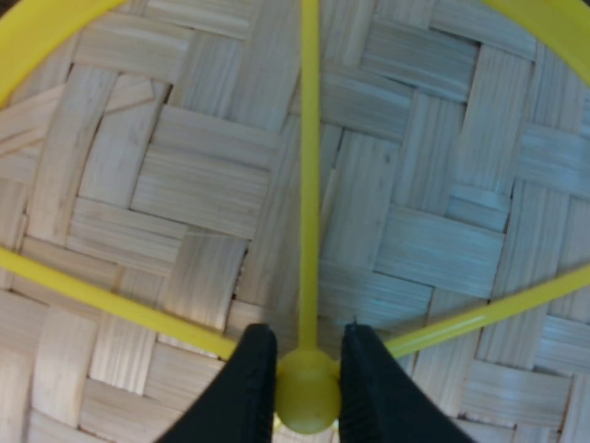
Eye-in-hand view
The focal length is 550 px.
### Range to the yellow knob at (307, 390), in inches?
Roughly 4.3 in.

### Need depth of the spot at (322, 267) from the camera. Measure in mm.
Roughly 128 mm.

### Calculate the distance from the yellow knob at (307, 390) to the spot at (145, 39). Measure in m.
Roughly 0.086 m.

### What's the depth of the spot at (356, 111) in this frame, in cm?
Roughly 13.0 cm.

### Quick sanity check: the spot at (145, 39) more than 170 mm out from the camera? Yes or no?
No.

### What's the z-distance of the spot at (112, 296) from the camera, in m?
Roughly 0.128 m.

